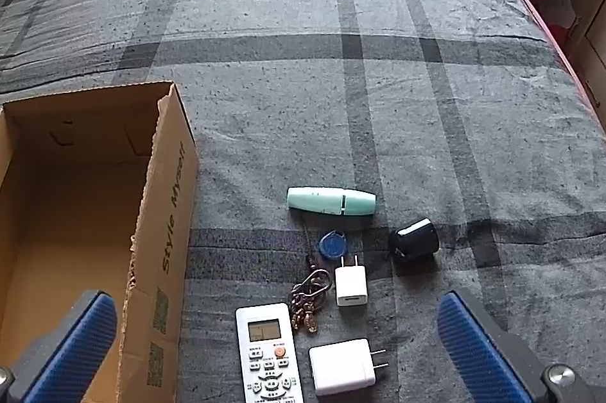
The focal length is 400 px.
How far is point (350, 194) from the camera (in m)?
0.378
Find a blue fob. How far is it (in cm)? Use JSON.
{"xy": [334, 245], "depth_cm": 37.2}
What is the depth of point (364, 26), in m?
0.543
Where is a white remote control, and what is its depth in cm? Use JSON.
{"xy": [273, 378], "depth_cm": 29.7}
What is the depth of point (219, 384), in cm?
30.7
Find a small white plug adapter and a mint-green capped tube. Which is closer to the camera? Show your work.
Small white plug adapter: at (352, 284), depth ≈ 33.5 cm
Mint-green capped tube: at (330, 200), depth ≈ 38.0 cm
Compare the depths: 33.5 < 38.0
Closer: small white plug adapter
